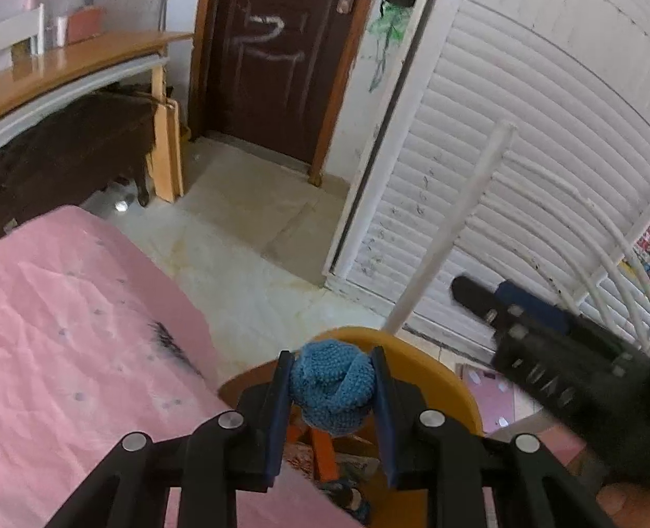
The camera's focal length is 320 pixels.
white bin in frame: NO.
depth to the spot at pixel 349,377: 9.5 cm.
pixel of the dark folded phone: Can't see any dark folded phone.
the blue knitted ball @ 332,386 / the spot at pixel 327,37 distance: 153.3 cm.
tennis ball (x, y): No tennis ball in view.
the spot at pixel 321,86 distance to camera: 136.3 cm.
